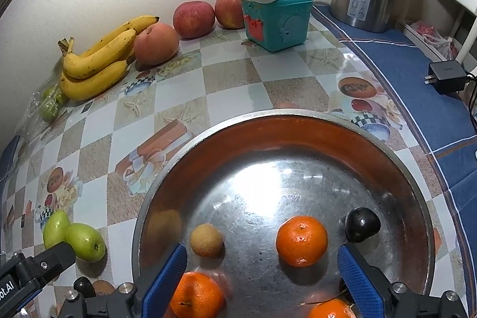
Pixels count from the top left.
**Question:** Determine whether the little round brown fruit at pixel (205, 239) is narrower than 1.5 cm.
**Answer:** no

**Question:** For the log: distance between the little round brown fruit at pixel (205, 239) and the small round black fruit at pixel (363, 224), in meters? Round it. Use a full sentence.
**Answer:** The little round brown fruit at pixel (205, 239) and the small round black fruit at pixel (363, 224) sit about 0.12 m from each other.

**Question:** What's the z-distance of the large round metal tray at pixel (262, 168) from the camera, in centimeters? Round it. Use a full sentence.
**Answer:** The range from the camera to the large round metal tray at pixel (262, 168) is 18 cm.

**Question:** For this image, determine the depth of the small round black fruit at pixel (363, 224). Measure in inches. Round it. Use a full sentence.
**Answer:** The small round black fruit at pixel (363, 224) lies at roughly 6 in from the camera.

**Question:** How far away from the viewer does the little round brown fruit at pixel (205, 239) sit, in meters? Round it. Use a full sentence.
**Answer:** The little round brown fruit at pixel (205, 239) appears at a camera distance of 0.15 m.

